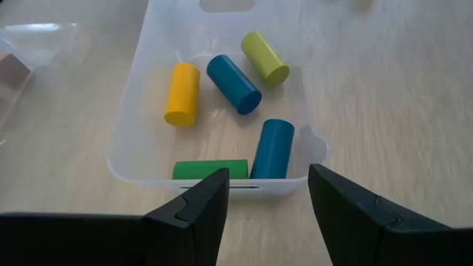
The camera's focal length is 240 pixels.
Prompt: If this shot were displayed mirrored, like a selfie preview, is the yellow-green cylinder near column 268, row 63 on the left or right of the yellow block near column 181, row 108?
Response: left

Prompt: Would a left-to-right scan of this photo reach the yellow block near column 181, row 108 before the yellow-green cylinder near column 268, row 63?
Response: yes

